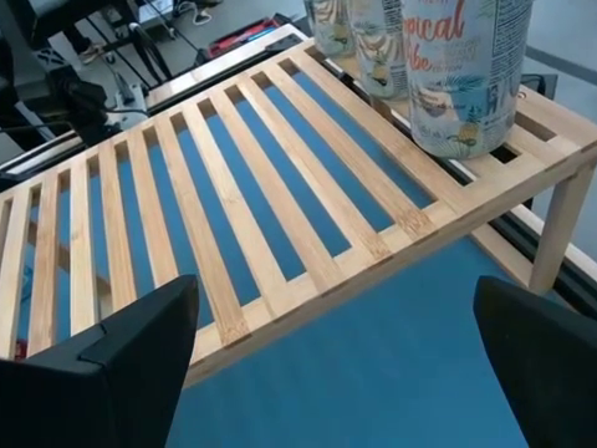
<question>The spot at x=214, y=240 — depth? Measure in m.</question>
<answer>0.247 meters from the camera.</answer>
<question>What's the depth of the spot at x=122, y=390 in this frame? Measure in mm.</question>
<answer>Approximately 68 millimeters.</answer>
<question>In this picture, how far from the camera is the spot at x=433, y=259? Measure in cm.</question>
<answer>Around 38.3 centimeters.</answer>
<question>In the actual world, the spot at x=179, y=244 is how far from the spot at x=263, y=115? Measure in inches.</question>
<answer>Roughly 4.9 inches in a straight line.</answer>
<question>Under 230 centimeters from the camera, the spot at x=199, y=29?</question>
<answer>nope</answer>
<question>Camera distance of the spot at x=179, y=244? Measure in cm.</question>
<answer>Roughly 26.0 centimeters from the viewpoint.</answer>
